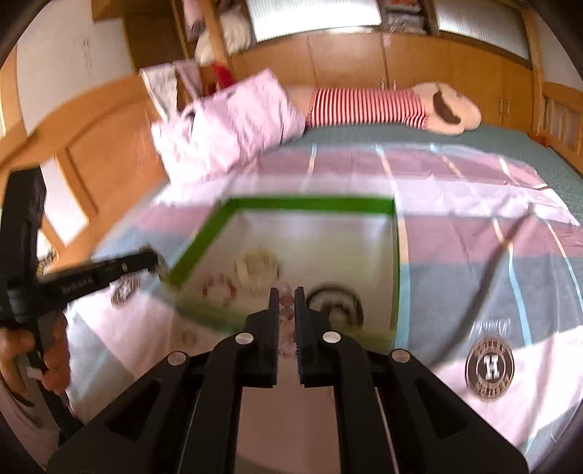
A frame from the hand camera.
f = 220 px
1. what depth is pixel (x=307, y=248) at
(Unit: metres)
It's about 0.353 m away.
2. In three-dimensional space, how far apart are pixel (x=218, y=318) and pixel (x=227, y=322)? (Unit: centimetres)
Around 1.2 cm, point to point.
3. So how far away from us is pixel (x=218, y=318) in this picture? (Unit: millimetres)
Its depth is about 248 mm.
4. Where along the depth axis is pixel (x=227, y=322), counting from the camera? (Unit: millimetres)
Close to 247 mm.
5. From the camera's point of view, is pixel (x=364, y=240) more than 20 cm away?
Yes.
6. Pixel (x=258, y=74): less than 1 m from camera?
Yes.
